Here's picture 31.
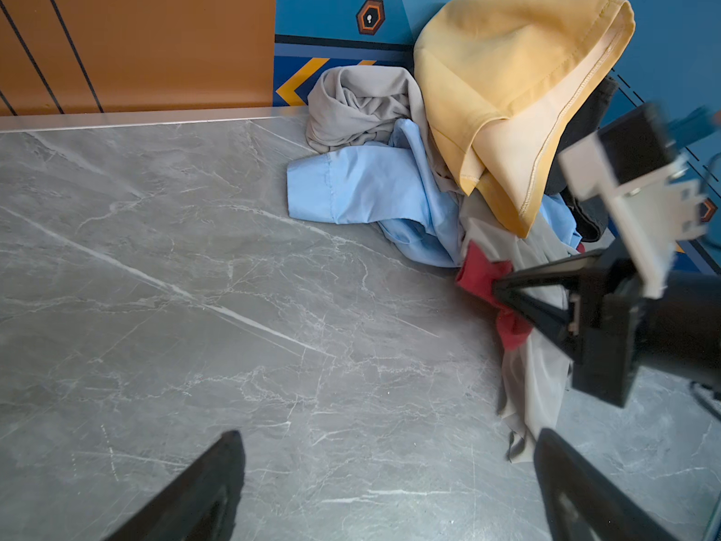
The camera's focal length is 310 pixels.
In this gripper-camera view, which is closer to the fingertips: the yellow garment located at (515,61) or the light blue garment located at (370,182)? light blue garment
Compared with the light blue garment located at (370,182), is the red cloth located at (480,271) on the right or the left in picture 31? right
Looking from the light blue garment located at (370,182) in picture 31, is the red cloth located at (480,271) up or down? down
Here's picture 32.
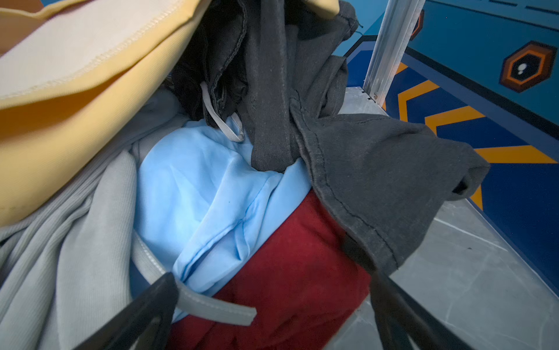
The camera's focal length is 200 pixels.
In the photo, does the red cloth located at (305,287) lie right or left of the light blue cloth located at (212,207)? right
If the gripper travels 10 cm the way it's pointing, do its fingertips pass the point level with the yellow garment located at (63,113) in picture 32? Yes.
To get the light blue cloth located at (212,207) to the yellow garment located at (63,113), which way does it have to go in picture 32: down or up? up
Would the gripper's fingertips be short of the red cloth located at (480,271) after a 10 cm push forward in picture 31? Yes.
